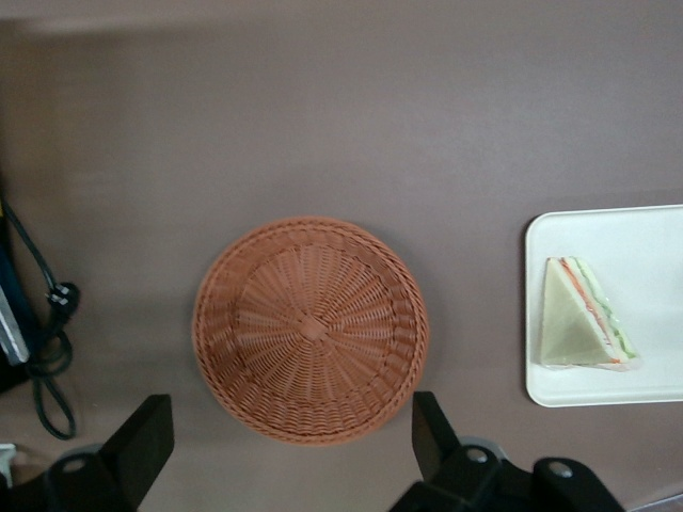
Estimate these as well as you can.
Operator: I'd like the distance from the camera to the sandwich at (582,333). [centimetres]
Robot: about 51.3 centimetres
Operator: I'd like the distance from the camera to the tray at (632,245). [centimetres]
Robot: about 53.9 centimetres
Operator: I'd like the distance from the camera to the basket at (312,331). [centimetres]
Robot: about 55.9 centimetres
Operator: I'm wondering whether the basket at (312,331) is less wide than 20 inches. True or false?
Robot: true
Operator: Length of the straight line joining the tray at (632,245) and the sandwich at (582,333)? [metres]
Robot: about 0.139 metres
